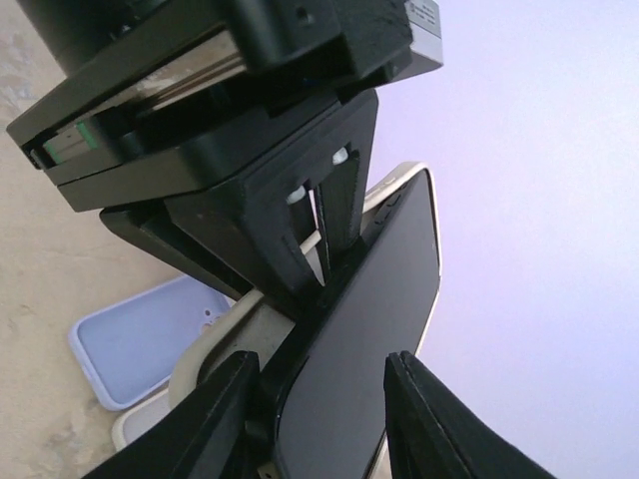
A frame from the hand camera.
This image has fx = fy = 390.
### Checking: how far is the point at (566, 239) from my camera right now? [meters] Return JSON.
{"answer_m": 0.461}

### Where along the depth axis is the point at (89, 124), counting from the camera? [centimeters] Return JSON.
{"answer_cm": 7.6}

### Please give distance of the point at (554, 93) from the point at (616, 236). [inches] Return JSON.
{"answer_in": 7.0}

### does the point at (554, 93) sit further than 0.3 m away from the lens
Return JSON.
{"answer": true}

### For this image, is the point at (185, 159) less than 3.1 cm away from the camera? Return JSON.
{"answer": false}

